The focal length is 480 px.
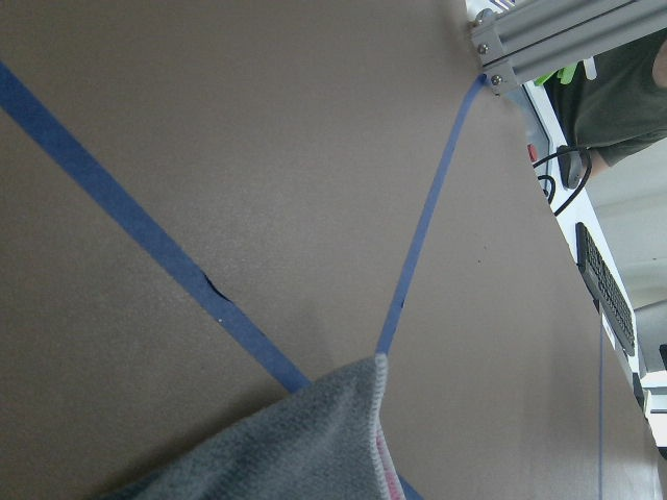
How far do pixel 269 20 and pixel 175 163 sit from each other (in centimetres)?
10.0

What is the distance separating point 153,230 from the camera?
0.162m

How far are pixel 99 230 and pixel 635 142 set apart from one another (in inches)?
65.26

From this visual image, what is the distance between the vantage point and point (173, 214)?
0.169m

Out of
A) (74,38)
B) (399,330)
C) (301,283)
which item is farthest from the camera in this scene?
(399,330)

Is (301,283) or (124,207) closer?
(124,207)

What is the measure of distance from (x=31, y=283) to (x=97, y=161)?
0.141 feet

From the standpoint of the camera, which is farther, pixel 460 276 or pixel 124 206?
pixel 460 276

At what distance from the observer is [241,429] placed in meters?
0.165

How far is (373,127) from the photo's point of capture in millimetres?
285

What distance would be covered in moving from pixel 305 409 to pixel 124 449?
0.211ft

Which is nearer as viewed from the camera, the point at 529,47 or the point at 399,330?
the point at 399,330

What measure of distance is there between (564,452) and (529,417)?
0.084m

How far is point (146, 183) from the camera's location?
0.535 feet

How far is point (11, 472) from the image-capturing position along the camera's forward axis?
11.9 cm

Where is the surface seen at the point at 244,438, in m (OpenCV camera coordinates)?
(-0.030, 0.063, 0.164)

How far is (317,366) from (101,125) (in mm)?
125

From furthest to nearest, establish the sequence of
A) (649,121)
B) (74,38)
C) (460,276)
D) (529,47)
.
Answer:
(649,121) > (529,47) > (460,276) > (74,38)

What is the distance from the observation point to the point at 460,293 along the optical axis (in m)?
0.333

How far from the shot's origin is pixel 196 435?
159 millimetres

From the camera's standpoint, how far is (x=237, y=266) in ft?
0.611

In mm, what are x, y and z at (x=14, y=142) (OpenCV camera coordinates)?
(-89, -31, 134)

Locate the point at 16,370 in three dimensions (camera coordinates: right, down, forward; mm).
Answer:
(-82, 30, 124)
